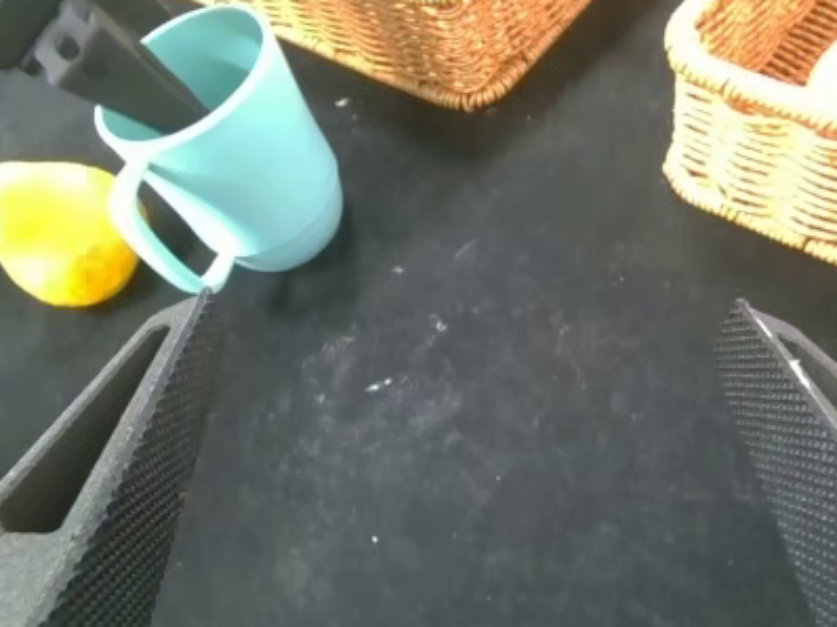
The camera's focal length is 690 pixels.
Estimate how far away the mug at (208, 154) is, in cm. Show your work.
Real size: about 8.9 cm
Edge pixels: (109, 204), (305, 107)
Apparent size = sqrt((305 - 109)^2 + (204 - 107)^2) = 219 px
Distance = focal length * real size / apparent size = 690 * 8.9 / 219 = 28.0 cm
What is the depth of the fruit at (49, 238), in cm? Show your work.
Real size: about 7.0 cm
Edge pixels: (27, 163), (70, 306)
Apparent size = sqrt((70 - 27)^2 + (306 - 163)^2) = 149 px
Distance = focal length * real size / apparent size = 690 * 7.0 / 149 = 32.4 cm
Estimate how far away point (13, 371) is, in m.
0.36
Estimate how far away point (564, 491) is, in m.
0.24
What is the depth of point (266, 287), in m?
0.33
